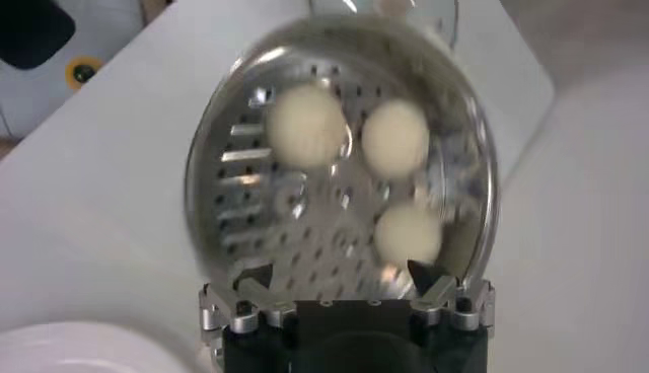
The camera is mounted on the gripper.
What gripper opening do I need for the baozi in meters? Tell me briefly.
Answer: Probably around 0.071 metres.
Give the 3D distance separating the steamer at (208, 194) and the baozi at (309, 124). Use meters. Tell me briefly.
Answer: Roughly 0.109 metres.
